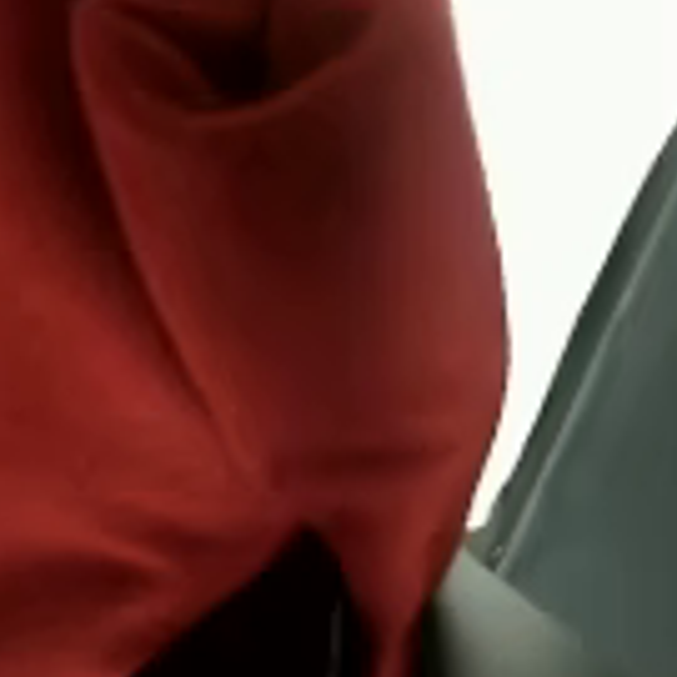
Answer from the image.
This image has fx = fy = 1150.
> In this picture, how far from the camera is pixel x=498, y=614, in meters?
0.130
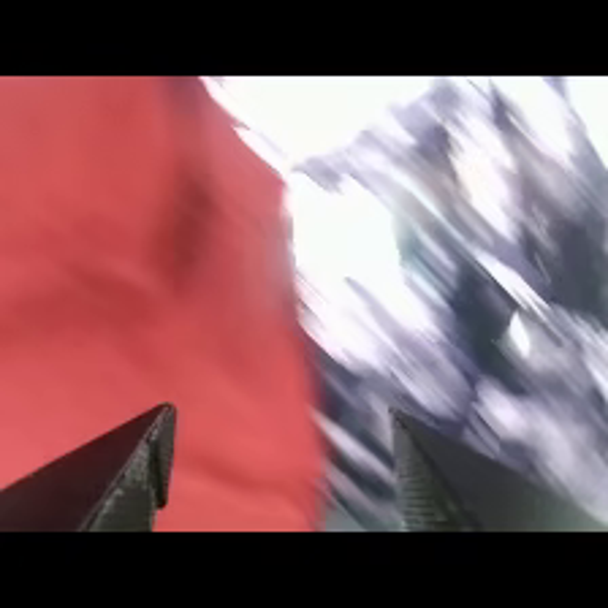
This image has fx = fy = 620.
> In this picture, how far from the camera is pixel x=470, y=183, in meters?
0.273
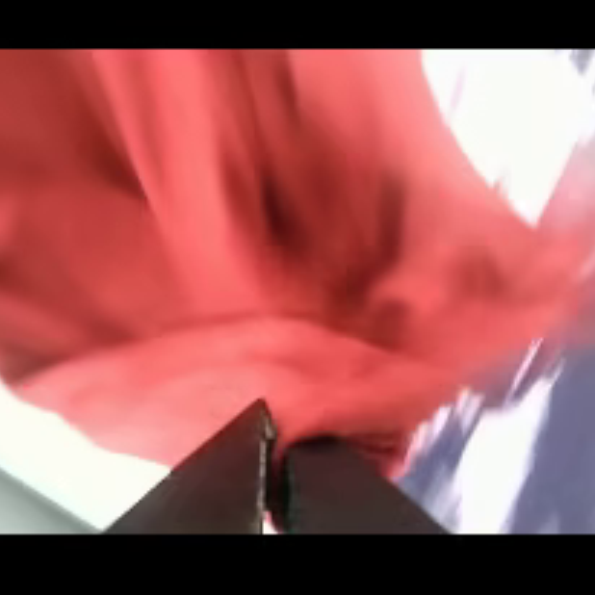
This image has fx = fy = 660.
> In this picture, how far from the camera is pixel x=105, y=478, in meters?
0.419
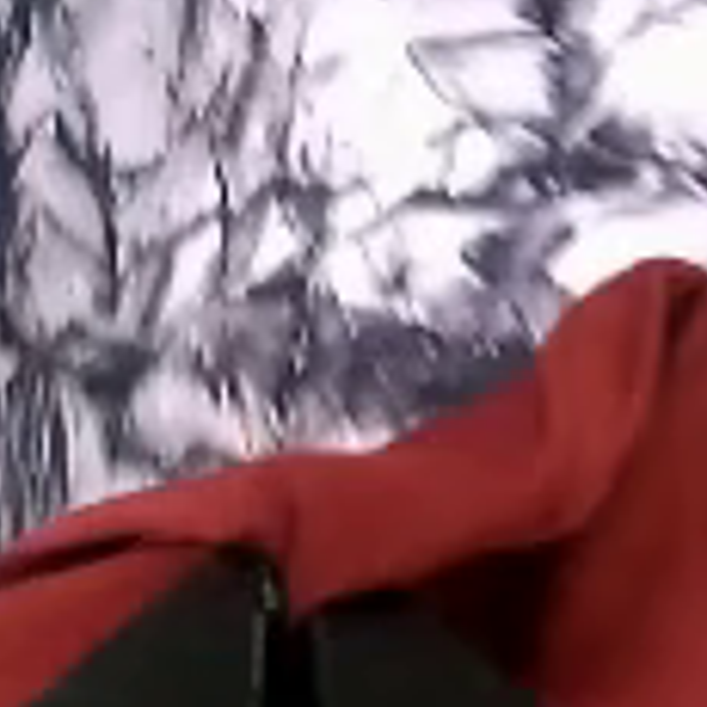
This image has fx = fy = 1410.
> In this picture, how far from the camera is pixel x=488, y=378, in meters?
0.245
